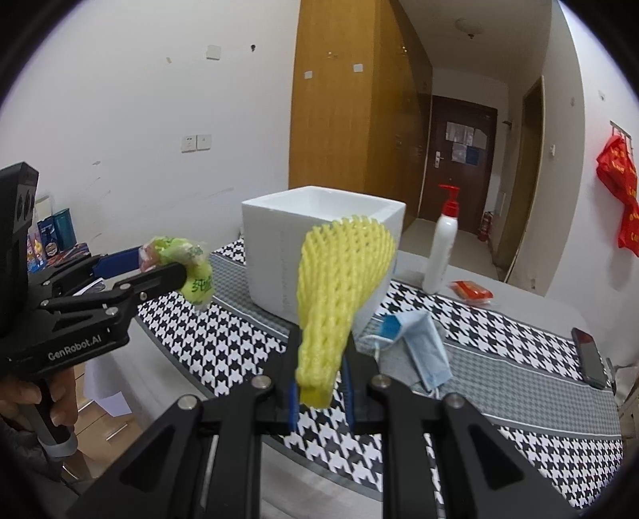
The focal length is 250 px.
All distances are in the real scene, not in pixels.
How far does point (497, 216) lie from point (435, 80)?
227.1 centimetres

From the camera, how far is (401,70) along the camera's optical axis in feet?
4.679

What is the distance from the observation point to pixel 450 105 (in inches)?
103.83

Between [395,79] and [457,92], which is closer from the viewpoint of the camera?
[395,79]

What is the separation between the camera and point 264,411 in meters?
0.068

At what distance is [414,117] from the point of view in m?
2.105

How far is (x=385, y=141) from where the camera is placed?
155.7 cm

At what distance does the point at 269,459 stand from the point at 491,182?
3.988 meters

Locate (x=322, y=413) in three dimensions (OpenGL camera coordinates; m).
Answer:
(0.002, -0.146, -0.222)

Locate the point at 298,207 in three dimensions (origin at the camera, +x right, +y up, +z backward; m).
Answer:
(-0.035, 0.104, -0.387)

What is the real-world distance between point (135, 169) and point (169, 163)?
0.604ft

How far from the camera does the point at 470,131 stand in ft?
8.730

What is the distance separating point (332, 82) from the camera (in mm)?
1215

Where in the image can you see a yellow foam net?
(339, 287)

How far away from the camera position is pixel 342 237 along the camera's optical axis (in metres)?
0.135

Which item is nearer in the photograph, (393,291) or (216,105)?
(393,291)

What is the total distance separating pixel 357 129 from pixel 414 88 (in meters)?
1.407

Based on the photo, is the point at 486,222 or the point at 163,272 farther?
the point at 486,222
